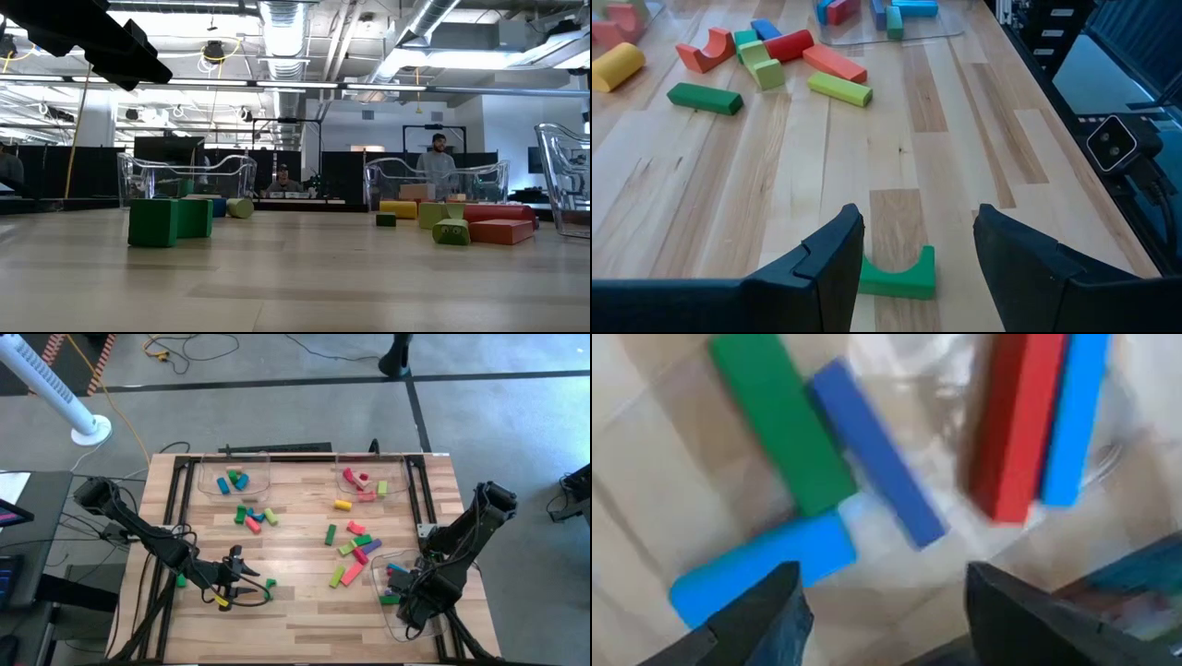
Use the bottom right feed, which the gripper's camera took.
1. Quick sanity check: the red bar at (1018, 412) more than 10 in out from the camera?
Nope.
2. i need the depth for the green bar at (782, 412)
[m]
Its depth is about 0.165 m.
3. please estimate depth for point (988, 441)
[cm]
It's 18.9 cm away.
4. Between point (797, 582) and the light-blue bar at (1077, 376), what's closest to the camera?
Point (797, 582) is closer to the camera.
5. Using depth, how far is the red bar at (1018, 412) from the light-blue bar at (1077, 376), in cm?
Around 2.3 cm.
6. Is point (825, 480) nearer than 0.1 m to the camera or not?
Nope.
